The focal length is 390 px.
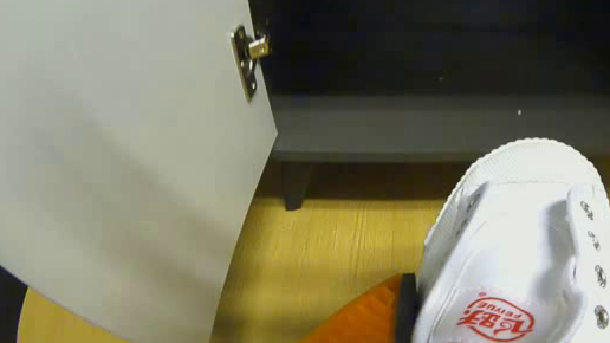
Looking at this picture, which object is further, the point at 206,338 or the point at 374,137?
the point at 374,137

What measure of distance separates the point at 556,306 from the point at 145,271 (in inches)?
7.09

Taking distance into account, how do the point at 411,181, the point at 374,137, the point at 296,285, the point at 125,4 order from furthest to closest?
the point at 411,181, the point at 296,285, the point at 374,137, the point at 125,4

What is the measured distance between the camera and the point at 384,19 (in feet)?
1.630

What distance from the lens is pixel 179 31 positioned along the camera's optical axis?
0.190m

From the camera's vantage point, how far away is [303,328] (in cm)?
34.6

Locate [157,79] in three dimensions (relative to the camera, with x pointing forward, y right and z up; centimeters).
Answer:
(18.2, -7.9, 4.8)

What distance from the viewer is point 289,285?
0.383 m

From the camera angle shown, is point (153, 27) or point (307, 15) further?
point (307, 15)

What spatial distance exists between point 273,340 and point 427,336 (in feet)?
0.935

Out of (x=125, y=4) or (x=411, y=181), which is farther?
(x=411, y=181)

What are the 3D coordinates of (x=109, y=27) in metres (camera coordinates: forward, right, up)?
(0.139, -0.091, 0.062)

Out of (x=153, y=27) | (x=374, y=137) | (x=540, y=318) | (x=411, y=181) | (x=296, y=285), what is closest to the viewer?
(x=540, y=318)

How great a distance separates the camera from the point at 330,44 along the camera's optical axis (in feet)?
1.575

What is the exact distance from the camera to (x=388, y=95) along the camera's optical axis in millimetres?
378

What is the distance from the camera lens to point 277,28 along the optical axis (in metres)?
0.385

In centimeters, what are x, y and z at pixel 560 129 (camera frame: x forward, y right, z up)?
(29.5, 23.9, 3.8)

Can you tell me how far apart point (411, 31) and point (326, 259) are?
362mm

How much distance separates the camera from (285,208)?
45.7cm

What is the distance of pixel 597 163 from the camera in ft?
1.272

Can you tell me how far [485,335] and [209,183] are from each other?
7.60 inches

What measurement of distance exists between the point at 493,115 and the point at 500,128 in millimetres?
23

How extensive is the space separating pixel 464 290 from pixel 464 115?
0.271m
